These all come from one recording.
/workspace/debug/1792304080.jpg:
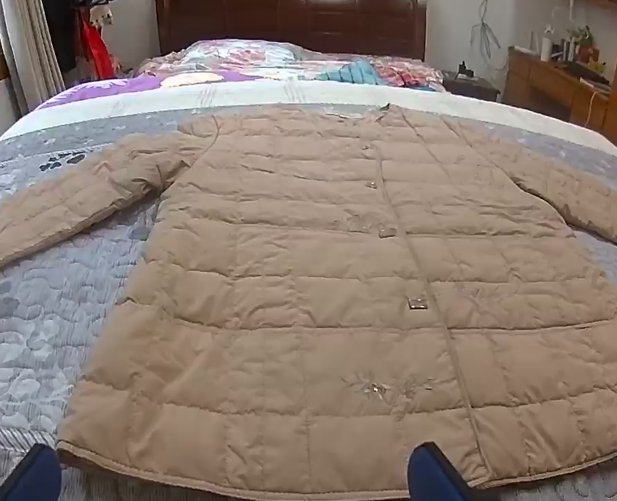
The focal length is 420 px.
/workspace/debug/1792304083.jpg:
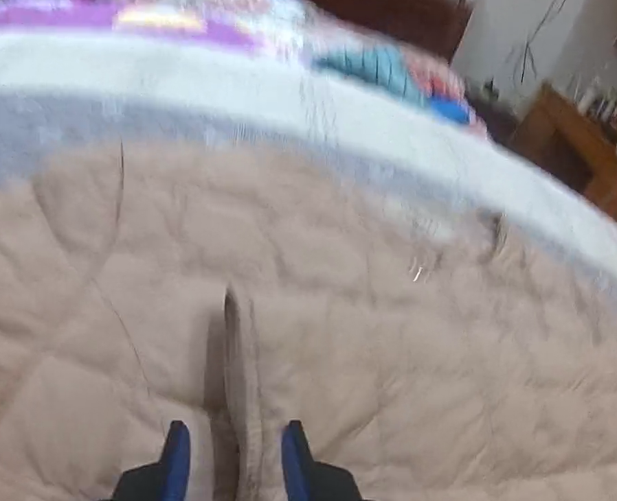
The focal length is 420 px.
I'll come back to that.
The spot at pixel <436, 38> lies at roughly 88.9 inches from the camera.
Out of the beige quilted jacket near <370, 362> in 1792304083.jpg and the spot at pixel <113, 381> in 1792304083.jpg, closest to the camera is the spot at pixel <113, 381> in 1792304083.jpg.
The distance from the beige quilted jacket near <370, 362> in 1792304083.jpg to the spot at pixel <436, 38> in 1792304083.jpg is 101.5 inches.
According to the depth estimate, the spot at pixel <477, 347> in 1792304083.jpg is 9.8 inches from the camera.
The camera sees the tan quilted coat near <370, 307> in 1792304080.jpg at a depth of 11.8 inches.
